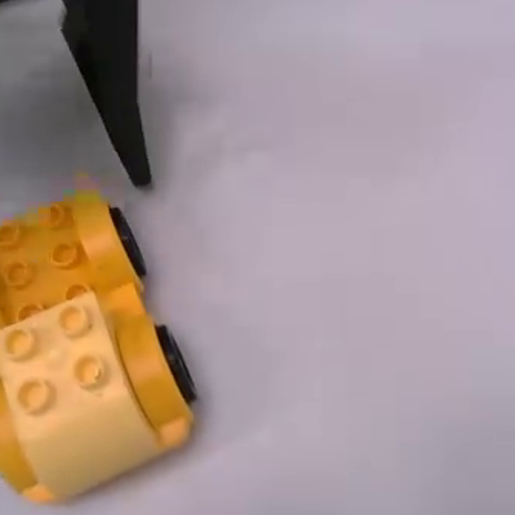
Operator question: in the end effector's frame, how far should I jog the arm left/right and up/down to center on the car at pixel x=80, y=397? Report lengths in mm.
54 mm to the left / 40 mm down
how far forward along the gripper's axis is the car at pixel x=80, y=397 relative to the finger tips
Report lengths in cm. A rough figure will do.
6 cm
